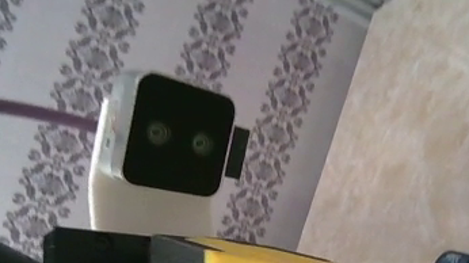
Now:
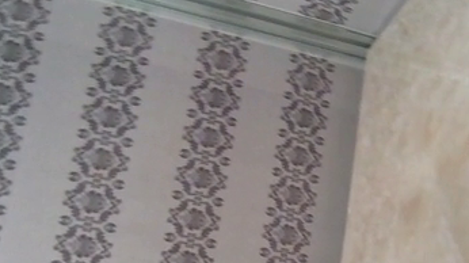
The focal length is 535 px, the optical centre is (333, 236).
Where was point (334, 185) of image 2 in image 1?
[315, 132]
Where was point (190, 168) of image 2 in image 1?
hidden
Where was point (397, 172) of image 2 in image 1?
[385, 139]
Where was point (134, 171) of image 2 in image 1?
hidden
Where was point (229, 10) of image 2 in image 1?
out of view
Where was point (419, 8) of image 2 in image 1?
out of view
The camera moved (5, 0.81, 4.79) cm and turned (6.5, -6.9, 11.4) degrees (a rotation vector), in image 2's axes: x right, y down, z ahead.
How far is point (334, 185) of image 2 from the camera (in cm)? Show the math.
Same point in image 1: (315, 132)
Lens distortion: small
Corrected for the turn = (315, 132) rotated by (-6.5, 6.9, -11.4) degrees = (365, 193)
Disparity in x = 365 - 334 = 31 px
Pixels from centre = 365 - 333 = 32 px
Depth = (focal length · move right - pixels from centre · move ahead) / disparity = (535 · 5 - 32 · 4.79) / 31 = (2675 - 153.28) / 31 = 2521.72 / 31 = 81.3 cm
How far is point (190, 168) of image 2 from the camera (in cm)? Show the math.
Same point in image 1: hidden, so can't triangulate
Estimated depth ≈ 75.0 cm
